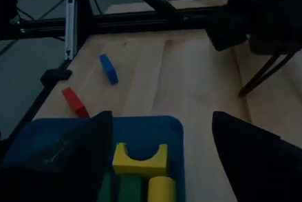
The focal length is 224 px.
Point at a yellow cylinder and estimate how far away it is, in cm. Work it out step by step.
Location: (161, 192)
Endpoints: (148, 190), (175, 190)
Size in the image = 175 - 148 = 27 px
Real size: about 2.7 cm
Distance = focal length * real size / size in the image = 224 * 2.7 / 27 = 22.4 cm
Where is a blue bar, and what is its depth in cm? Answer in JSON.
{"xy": [108, 68], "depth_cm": 39.4}
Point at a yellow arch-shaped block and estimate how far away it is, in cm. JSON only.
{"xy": [140, 166], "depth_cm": 23.8}
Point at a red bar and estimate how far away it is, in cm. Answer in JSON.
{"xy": [73, 101], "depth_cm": 33.9}
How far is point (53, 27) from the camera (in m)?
0.609
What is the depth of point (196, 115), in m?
0.320
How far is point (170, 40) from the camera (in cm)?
48.8
